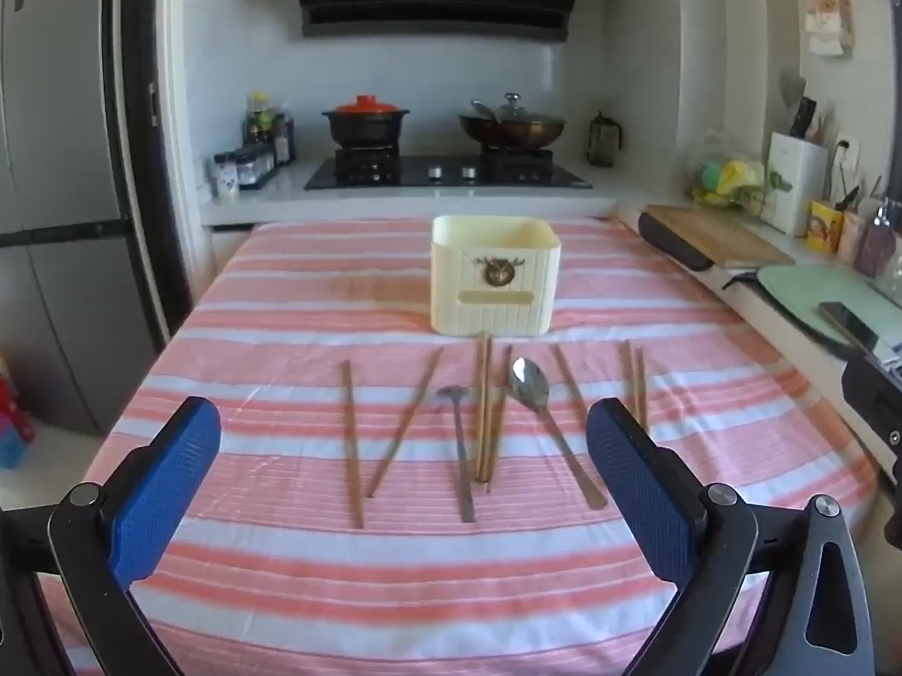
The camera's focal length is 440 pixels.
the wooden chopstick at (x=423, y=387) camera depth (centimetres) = 47.0
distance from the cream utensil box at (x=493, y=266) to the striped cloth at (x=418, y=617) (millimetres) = 388
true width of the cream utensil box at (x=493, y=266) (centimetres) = 15.8
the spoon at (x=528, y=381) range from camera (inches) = 17.7
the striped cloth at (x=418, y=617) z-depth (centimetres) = 23.2
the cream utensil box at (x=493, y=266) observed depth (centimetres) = 51.6
